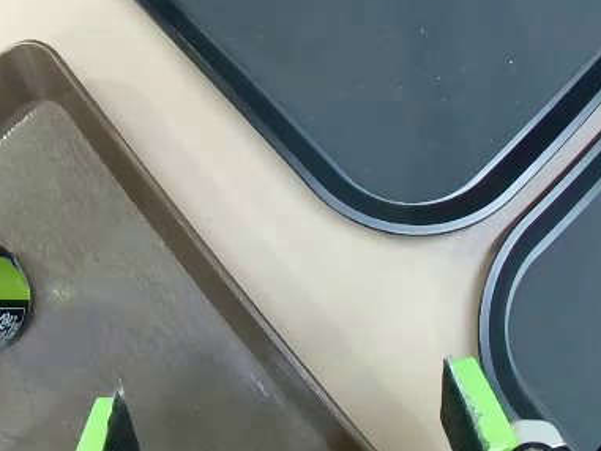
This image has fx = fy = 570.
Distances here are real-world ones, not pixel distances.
the spot at (295, 204) to the spot at (231, 361) dist - 74 mm
depth reading for the spot at (85, 276) - 251 mm
the spot at (231, 361) range from camera - 242 mm
est. distance the spot at (573, 294) to the spot at (308, 169) - 131 mm
line length the spot at (213, 377) to the spot at (85, 276) - 76 mm
